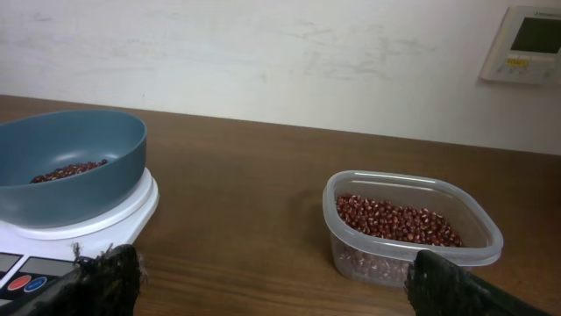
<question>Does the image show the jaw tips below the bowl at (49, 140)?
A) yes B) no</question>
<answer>A</answer>
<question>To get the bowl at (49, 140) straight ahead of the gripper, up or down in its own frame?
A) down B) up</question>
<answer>A</answer>
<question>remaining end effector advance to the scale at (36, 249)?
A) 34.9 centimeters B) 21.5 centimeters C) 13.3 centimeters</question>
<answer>C</answer>
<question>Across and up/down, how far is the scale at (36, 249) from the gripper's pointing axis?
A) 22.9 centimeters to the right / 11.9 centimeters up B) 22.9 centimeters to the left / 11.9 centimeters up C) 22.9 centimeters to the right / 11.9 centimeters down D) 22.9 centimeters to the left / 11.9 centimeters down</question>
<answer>D</answer>
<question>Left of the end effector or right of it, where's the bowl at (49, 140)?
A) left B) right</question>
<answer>A</answer>
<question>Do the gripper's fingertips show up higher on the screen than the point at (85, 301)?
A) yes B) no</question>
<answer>A</answer>
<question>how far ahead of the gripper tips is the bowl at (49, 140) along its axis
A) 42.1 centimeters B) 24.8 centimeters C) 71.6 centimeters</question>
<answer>B</answer>
